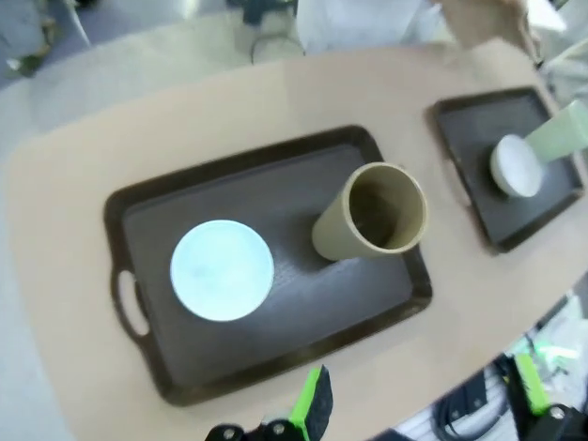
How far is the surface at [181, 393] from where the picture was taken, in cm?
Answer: 31.3 cm
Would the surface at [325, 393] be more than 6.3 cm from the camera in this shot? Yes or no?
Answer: Yes
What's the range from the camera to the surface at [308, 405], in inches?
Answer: 3.8 in
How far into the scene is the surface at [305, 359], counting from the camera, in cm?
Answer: 34.2 cm
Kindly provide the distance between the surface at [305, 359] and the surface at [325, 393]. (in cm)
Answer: 24.7 cm
